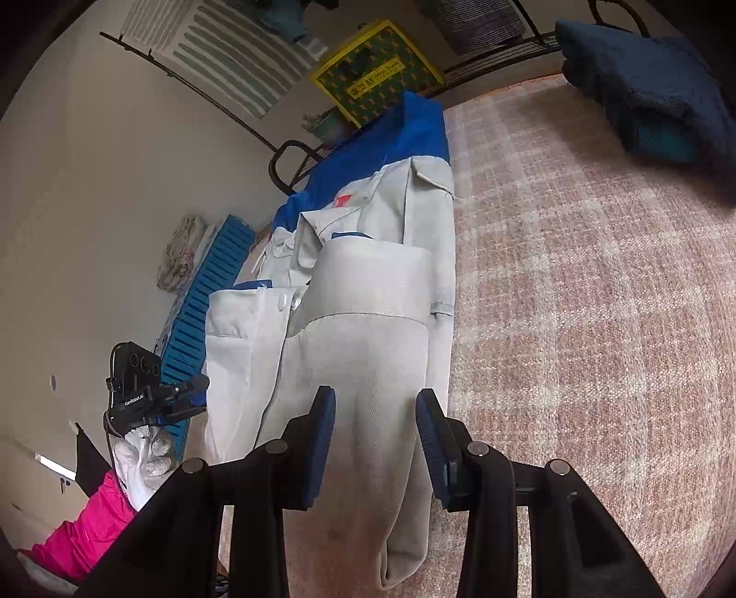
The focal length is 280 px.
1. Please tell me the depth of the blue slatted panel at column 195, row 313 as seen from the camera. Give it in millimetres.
1634 mm
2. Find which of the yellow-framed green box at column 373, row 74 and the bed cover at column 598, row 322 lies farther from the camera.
The yellow-framed green box
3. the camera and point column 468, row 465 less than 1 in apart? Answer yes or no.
No
